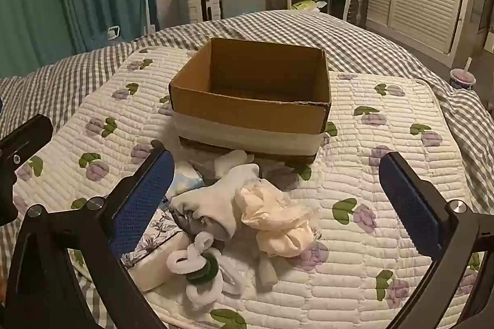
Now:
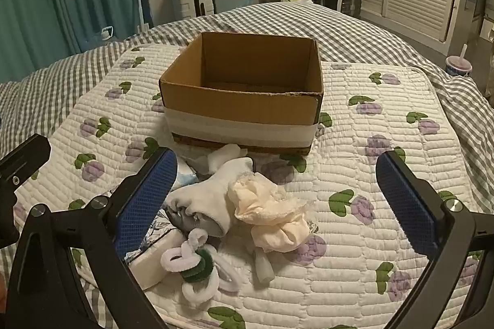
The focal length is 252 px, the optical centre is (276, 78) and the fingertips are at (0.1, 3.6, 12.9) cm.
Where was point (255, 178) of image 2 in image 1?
[261, 184]
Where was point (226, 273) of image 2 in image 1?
[230, 276]
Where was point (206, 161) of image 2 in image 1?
[213, 166]
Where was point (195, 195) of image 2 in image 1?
[202, 199]
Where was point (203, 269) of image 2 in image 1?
[208, 272]
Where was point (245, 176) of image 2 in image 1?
[252, 182]
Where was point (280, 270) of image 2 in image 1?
[283, 274]
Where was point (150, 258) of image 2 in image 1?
[155, 260]
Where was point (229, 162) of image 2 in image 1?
[236, 168]
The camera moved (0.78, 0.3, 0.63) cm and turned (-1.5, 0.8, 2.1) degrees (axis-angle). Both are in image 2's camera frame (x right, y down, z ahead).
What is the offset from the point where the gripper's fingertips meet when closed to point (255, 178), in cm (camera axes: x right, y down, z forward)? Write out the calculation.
Same point in image 1: (261, 184)
Lens distortion: small
Corrected for the turn = (261, 184) rotated by (1.5, -0.8, -2.1) degrees = (261, 177)
Parallax in x = 261 - 255 = 6 px, too small to triangulate
Depth by eye ≈ 26.0 cm
Right of the camera ≈ -2.3 cm
Down from the camera ≈ 10.9 cm
Offset = (right, down, depth) - fingertips = (-2.3, 10.9, 26.0) - (0.1, 3.6, 12.9) = (-2.4, 7.3, 13.1) cm
Between the fingers? no
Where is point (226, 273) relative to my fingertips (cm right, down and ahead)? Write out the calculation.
Same point in image 1: (230, 276)
Lens distortion: too large to triangulate
Depth by eye ≈ 19.2 cm
Right of the camera ≈ -4.9 cm
Down from the camera ≈ 19.4 cm
Offset = (right, down, depth) - fingertips = (-4.9, 19.4, 19.2) - (0.1, 3.6, 12.9) = (-5.0, 15.8, 6.3) cm
Between the fingers? no
